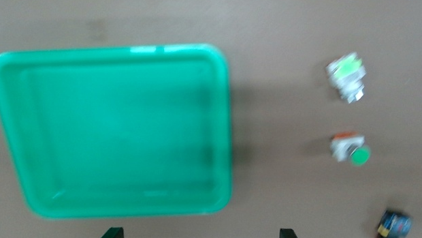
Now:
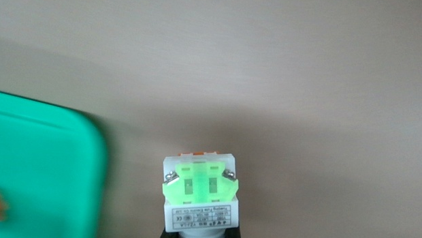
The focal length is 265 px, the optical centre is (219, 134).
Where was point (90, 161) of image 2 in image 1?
[220, 66]
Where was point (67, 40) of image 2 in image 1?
out of view
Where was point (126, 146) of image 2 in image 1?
[234, 55]
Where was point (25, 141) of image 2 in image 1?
[173, 69]
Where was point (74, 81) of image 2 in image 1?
[195, 22]
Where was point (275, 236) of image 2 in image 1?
[335, 88]
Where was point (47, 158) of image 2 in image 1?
[188, 76]
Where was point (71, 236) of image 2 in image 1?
[214, 120]
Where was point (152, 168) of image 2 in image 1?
[252, 64]
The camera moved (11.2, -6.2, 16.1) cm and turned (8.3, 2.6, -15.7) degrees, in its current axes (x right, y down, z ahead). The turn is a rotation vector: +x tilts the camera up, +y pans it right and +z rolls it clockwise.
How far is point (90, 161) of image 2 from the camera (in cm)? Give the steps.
Same point in image 1: (220, 66)
Lens distortion: small
Without the rotation = (220, 66) rotated by (-8.3, -2.6, 15.7) degrees = (221, 106)
Parallax in x = 221 - 90 = 131 px
Pixels from centre = 221 - 219 = 2 px
Depth = (focal length * move right - pixels from centre * move ahead) / parallax = (265 * 11.2 - 2 * 16.1) / 131 = (2968 - 32.2) / 131 = 2935.8 / 131 = 22.4 cm
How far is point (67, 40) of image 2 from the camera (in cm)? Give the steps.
Same point in image 1: out of view, so can't triangulate
Depth: about 22.2 cm
